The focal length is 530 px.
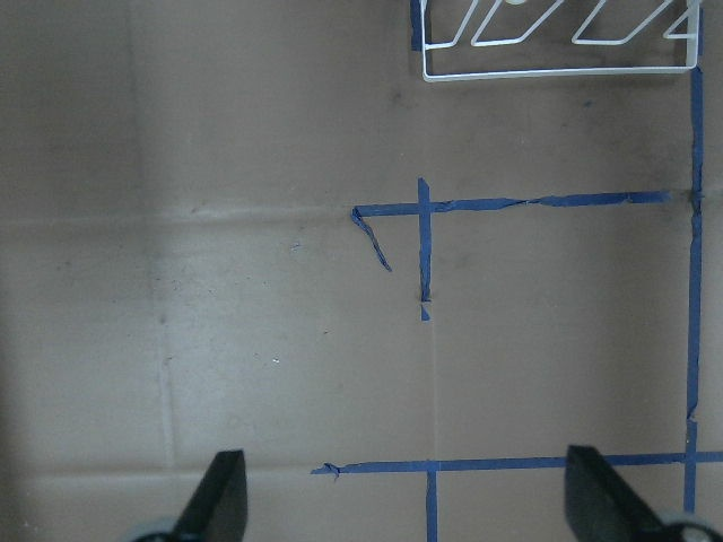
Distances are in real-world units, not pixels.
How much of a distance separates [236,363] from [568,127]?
1.194 ft

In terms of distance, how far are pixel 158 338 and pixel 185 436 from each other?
97 millimetres

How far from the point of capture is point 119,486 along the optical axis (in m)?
0.504

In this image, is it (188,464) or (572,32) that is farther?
(188,464)

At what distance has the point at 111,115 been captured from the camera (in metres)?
0.467

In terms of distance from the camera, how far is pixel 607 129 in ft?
1.491

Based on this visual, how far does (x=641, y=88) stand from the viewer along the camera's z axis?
0.450m

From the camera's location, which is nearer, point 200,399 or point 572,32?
point 572,32

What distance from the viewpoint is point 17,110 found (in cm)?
46.9

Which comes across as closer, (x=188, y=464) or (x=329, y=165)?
(x=329, y=165)

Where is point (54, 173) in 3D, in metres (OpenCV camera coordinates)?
(-0.280, -0.089, 0.474)

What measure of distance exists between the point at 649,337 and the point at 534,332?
0.335ft

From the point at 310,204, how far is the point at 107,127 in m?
0.193

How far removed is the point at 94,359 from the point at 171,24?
31.2 centimetres

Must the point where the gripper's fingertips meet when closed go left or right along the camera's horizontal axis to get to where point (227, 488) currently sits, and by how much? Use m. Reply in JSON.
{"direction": "left", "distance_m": 0.045}

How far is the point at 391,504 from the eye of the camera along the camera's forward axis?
0.496m

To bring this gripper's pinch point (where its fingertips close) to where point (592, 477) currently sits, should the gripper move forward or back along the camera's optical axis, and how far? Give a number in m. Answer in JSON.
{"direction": "back", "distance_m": 0.032}

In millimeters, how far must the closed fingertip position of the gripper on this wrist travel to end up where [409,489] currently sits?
366

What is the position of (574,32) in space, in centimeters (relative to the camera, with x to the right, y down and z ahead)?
(17.9, -20.4, 44.7)

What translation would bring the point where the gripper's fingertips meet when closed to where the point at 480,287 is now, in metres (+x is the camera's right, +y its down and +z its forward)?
(0.093, -0.043, 0.312)

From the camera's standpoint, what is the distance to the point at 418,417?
486 mm

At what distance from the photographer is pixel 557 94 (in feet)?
1.486

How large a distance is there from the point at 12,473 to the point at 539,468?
504mm

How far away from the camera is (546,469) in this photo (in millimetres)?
487

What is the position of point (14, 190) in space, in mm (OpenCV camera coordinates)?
(-319, -74, 477)
